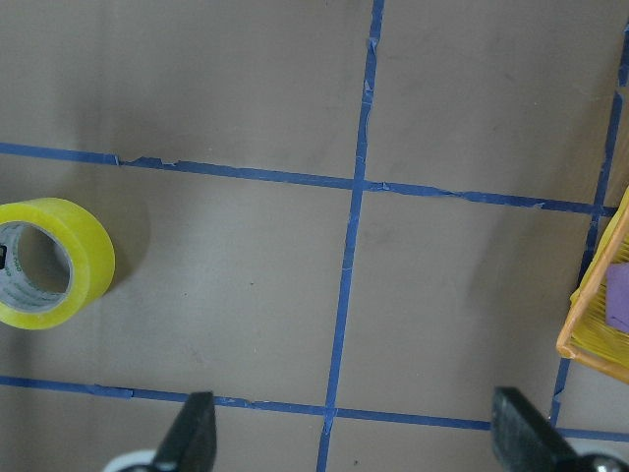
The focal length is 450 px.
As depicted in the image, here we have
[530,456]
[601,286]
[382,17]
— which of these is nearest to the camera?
[530,456]

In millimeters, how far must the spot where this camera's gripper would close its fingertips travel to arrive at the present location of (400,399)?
346

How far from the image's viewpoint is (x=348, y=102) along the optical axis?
0.429 m

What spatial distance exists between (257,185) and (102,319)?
210mm

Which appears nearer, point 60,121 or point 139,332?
point 60,121

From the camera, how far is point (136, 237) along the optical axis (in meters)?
0.449

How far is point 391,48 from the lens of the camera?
42.1 cm

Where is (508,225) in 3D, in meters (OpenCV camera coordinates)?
(0.186, -0.007, 0.449)

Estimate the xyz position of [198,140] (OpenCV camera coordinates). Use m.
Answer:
(-0.117, -0.089, 0.433)

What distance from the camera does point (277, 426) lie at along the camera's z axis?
18.94 inches

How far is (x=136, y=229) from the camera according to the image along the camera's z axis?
44.8cm

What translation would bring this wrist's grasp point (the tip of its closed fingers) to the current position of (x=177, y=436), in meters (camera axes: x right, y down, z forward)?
(-0.048, -0.008, -0.043)

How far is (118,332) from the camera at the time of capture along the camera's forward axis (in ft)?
1.523

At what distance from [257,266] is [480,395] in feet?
0.887

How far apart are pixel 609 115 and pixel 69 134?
51.7 centimetres

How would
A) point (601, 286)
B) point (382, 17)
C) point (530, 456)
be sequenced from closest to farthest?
point (530, 456) → point (382, 17) → point (601, 286)

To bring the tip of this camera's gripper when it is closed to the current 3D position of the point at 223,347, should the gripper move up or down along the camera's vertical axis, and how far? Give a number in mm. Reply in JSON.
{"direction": "down", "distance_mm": 58}

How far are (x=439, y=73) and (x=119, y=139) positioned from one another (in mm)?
309

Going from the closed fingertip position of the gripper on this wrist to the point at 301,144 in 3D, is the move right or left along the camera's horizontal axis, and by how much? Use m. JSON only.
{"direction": "left", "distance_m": 0.029}

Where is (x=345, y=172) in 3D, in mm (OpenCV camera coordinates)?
(24, -58, 439)

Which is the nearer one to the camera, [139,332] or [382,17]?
[382,17]

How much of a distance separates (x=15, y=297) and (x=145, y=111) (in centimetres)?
21.1

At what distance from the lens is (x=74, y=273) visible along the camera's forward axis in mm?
401

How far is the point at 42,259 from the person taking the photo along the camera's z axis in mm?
453

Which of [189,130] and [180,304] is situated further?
[180,304]

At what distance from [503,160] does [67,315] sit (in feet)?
1.417

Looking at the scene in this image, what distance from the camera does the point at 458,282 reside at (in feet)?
1.503
